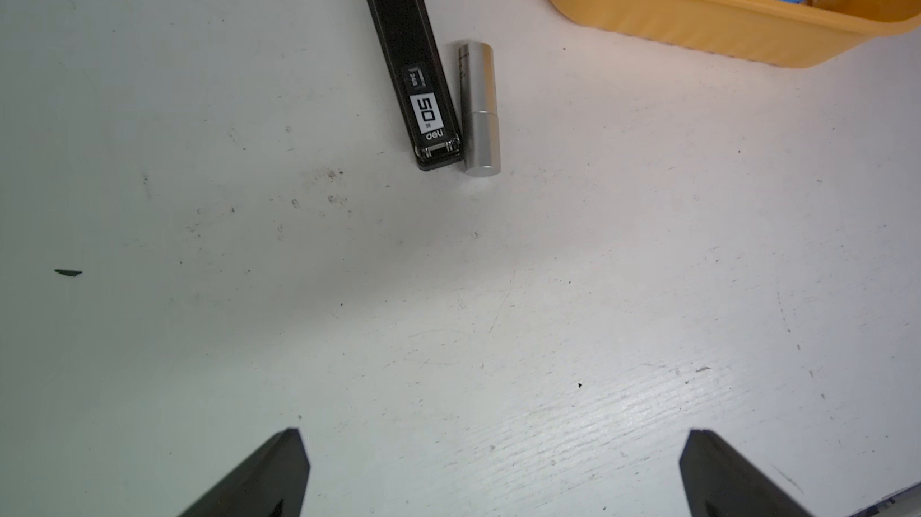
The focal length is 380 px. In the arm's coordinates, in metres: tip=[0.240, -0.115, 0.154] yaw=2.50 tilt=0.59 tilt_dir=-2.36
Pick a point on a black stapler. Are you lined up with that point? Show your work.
Black stapler: pixel (409, 75)
Where the gripper would land: (484, 351)
Gap right in the image ≈ -0.043 m
Gap up in the image ≈ 0.145 m
Image right, in the arm's axes = (cos(yaw), sin(yaw)) = (cos(2.50), sin(2.50)) = (-0.801, 0.598)
Image up, in the arm's axes = (-sin(yaw), cos(yaw)) = (-0.598, -0.801)
Move = gap right · image right + gap up · image up = -0.043 · (-0.801, 0.598) + 0.145 · (-0.598, -0.801) = (-0.052, -0.142) m
New position = tip + move = (0.240, -0.115) + (-0.052, -0.142) = (0.188, -0.257) m
Distance to move = √((-0.052)² + (-0.142)²) = 0.151 m
Lined up (within 0.02 m)? 0.151 ≥ 0.02, so no
